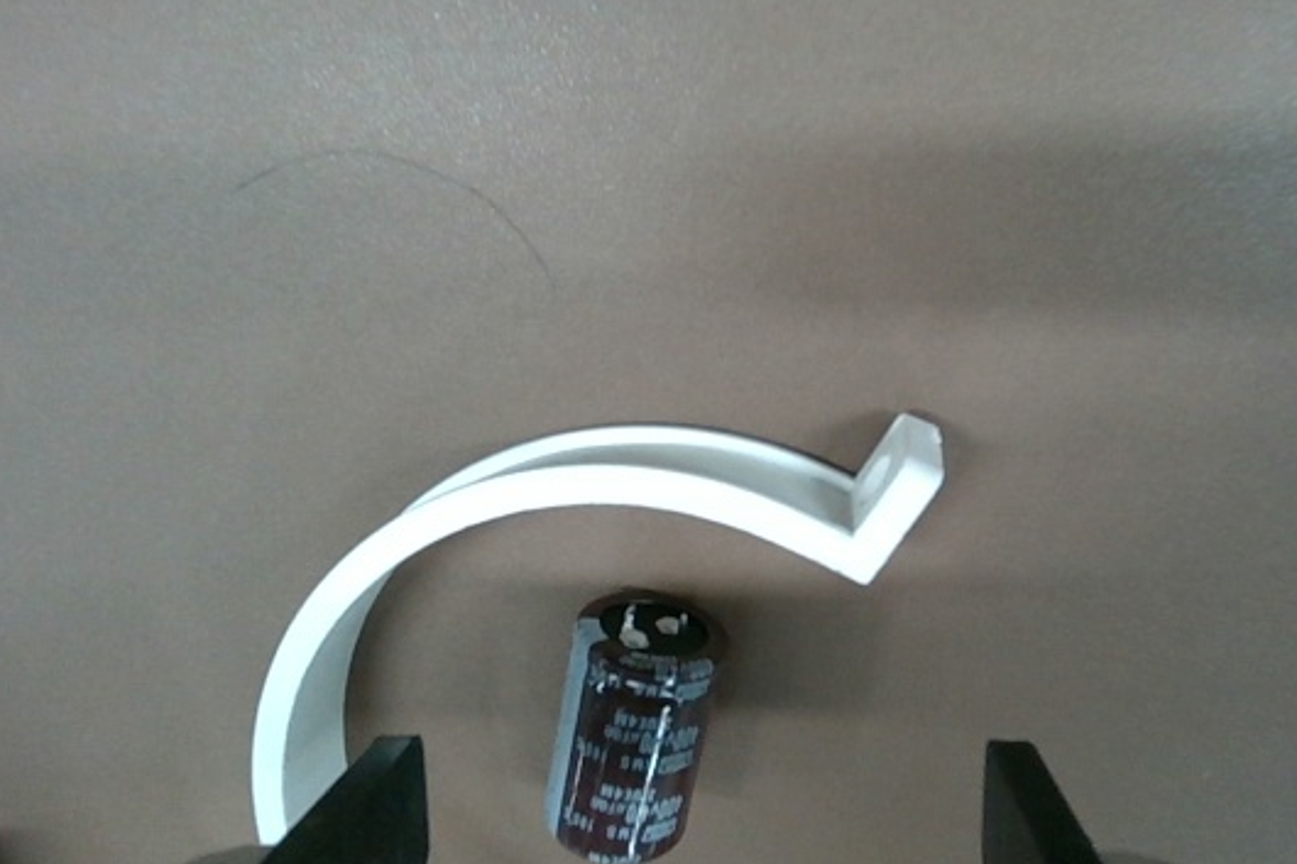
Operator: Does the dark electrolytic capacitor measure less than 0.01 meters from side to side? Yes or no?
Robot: no
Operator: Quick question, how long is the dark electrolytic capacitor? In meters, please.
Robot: 0.053
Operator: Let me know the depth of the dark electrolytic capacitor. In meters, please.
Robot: 0.179
